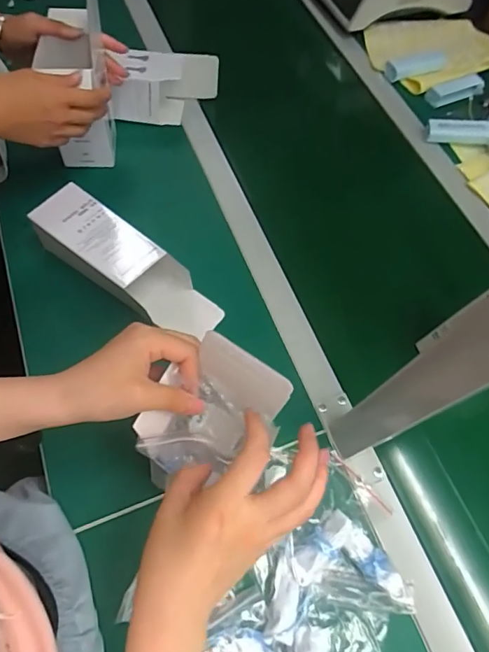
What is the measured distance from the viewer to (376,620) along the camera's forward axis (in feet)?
1.489

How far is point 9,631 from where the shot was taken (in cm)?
28.3

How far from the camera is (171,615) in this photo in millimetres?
272

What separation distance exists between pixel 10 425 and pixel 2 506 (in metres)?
0.161

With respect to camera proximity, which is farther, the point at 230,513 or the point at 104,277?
the point at 104,277

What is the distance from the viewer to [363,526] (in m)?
0.474

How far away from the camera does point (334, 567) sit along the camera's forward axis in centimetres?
47.7

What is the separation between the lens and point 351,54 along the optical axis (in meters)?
0.854

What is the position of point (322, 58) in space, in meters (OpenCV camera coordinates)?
(0.192, -0.663, 1.089)

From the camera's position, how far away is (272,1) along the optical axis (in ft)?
3.232

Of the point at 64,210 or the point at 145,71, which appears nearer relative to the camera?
the point at 64,210

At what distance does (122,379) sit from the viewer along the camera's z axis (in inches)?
12.41

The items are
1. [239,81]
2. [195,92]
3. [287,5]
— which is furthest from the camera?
[239,81]

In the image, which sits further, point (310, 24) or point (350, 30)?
point (310, 24)

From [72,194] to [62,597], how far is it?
1.382ft

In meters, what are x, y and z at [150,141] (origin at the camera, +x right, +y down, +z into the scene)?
(-0.151, -0.294, 0.702)

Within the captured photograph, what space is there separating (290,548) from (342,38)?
0.895 metres

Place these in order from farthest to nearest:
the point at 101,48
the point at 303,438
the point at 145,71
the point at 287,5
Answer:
the point at 287,5 → the point at 145,71 → the point at 101,48 → the point at 303,438

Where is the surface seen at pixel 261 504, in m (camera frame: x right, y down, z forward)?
(0.010, 0.109, 0.293)

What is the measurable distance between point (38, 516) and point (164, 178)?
1.654ft

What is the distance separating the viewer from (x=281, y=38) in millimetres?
1050

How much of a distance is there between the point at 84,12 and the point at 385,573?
2.374 feet

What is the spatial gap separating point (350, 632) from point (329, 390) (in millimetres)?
229
